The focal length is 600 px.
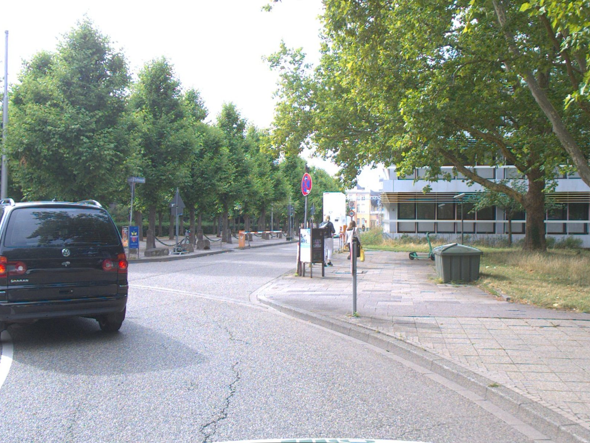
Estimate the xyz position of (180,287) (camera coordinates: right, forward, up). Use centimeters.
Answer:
(-266, 1386, -145)

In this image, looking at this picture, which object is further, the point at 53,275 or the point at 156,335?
the point at 156,335

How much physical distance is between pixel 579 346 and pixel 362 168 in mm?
24484

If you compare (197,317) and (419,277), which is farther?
(419,277)

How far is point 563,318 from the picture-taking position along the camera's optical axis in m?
8.39

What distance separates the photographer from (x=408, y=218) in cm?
4387

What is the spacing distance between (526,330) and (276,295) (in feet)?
18.5

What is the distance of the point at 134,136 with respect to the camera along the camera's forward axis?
1032 inches

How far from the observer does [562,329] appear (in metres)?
7.53

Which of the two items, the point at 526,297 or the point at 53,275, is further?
the point at 526,297

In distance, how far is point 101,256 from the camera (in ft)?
23.7

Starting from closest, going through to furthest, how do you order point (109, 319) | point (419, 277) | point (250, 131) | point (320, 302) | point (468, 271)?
point (109, 319), point (320, 302), point (468, 271), point (419, 277), point (250, 131)

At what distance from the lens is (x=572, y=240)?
131 feet

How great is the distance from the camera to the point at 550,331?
24.2 ft

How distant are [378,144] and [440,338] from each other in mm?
23452

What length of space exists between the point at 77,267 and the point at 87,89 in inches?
811

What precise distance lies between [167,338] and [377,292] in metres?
5.43

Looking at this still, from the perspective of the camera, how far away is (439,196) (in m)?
47.6

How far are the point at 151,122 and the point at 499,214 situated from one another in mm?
25214

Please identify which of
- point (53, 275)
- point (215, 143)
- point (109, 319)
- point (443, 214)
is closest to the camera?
point (53, 275)

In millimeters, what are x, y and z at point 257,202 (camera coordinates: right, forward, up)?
(-3668, 58911, 1749)

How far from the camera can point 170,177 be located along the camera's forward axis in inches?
1204

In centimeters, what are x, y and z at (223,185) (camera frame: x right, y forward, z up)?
(-468, 3877, 220)
